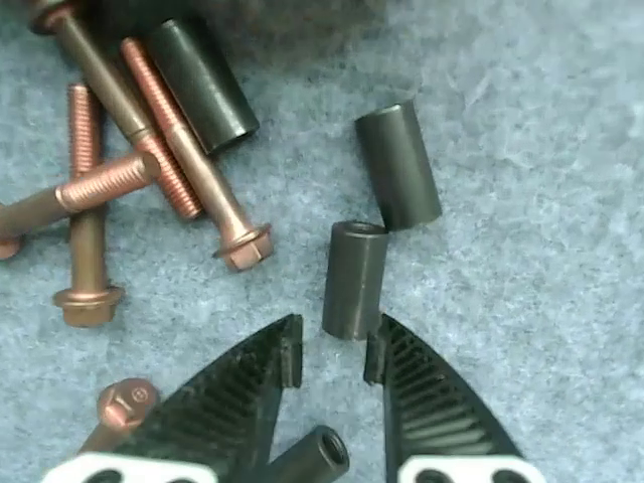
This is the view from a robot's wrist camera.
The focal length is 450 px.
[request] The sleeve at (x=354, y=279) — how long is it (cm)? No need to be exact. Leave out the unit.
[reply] 4
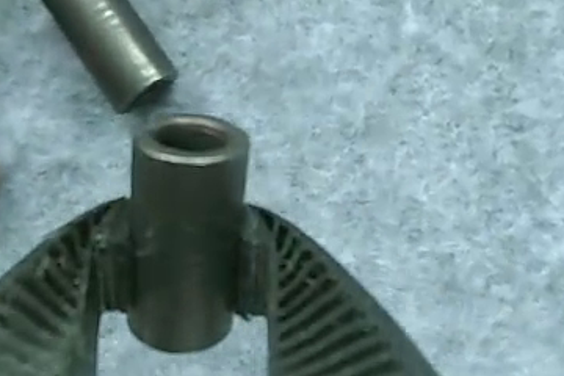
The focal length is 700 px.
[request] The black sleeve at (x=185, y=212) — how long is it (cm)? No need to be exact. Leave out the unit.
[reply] 4
